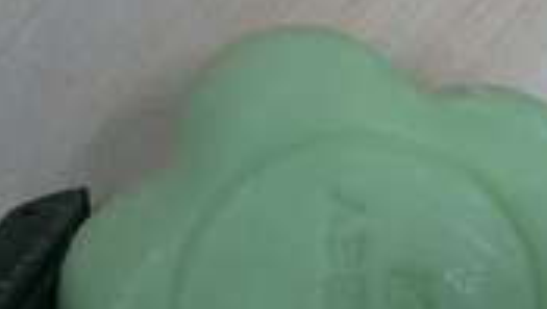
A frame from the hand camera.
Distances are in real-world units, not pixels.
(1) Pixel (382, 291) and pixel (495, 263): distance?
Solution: Roughly 12 mm.
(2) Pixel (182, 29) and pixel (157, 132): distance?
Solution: Roughly 17 mm.
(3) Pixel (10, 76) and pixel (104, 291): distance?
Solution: Roughly 53 mm.
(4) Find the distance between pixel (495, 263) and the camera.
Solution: Roughly 66 mm.
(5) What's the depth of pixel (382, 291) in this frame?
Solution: Roughly 63 mm.
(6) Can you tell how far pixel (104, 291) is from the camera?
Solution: Roughly 65 mm.
